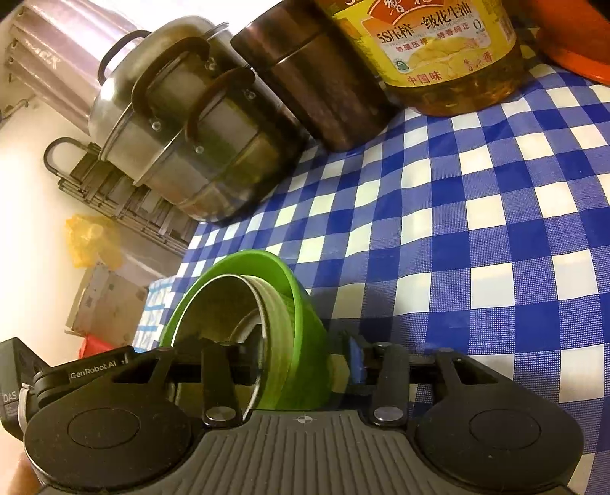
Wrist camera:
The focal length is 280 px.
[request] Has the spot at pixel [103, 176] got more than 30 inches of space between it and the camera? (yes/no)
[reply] Yes
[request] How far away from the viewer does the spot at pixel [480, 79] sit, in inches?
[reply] 6.8 inches
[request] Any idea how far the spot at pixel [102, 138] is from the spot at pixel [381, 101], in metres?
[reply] 0.353 metres
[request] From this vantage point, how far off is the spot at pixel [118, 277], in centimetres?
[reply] 133.8 centimetres
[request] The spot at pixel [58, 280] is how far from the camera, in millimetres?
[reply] 1276 millimetres
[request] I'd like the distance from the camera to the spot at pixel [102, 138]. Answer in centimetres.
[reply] 27.6 centimetres
